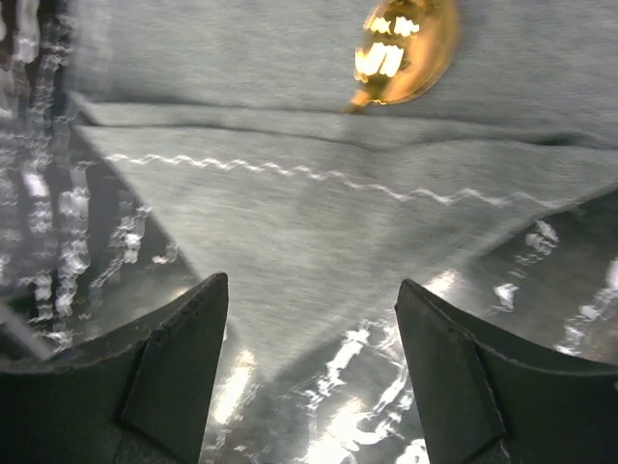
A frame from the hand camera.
Query: From this vantage point, how far off is the surface at (581, 221)? Round it.
Result: Approximately 6 inches
Query: what is distance of the surface at (402, 406) to the camera
Round it.
Result: Approximately 9 inches
Query: What depth would a depth sensor at the camera report for the surface at (65, 339)? Round it.
Result: Approximately 15 inches
Query: How far from the camera would you say the surface at (438, 107) is? Round it.
Result: Approximately 7 inches
Query: Does the gap between the lens and the surface at (186, 195) exceed 20 inches?
Result: No
Query: How far is the surface at (65, 339) from the surface at (350, 156)? Round it.
Result: Approximately 14 inches
